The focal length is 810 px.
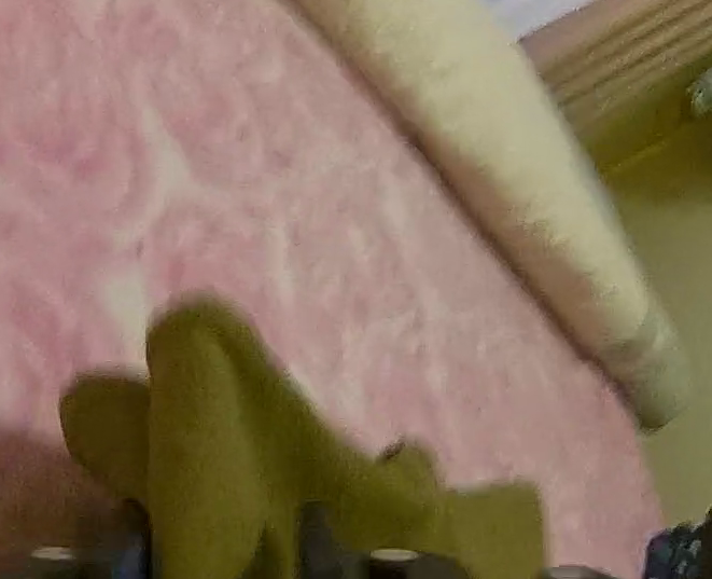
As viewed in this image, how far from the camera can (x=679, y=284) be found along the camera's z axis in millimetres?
2231

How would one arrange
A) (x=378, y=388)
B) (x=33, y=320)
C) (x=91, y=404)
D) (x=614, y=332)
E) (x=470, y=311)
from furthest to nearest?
(x=614, y=332) → (x=470, y=311) → (x=378, y=388) → (x=33, y=320) → (x=91, y=404)

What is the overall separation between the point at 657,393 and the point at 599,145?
1.275 m

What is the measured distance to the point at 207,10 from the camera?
485 millimetres

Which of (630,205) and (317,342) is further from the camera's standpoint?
(630,205)

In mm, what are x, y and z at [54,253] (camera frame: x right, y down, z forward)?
(-93, -12, 238)

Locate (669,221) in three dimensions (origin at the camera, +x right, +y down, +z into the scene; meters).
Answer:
(0.963, -0.211, 2.329)

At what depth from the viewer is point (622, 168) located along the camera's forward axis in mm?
2440

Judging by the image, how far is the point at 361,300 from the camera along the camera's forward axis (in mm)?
473

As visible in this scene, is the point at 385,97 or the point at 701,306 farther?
the point at 701,306

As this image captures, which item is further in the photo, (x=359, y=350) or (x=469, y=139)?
(x=469, y=139)

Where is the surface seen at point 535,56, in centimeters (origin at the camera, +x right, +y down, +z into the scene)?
(50.7, -63.6, 212.1)

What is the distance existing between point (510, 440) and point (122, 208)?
1.331ft

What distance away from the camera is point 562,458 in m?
0.747

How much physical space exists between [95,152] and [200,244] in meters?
0.065

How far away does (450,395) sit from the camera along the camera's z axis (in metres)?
0.530

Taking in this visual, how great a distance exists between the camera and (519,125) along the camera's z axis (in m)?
0.865

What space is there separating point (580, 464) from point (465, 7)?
1.811 ft

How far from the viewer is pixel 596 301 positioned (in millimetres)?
1029

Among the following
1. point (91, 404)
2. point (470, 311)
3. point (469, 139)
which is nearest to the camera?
point (91, 404)

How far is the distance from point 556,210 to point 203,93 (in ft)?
1.935

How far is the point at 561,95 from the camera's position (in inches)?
87.27

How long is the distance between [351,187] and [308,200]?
8.8 centimetres
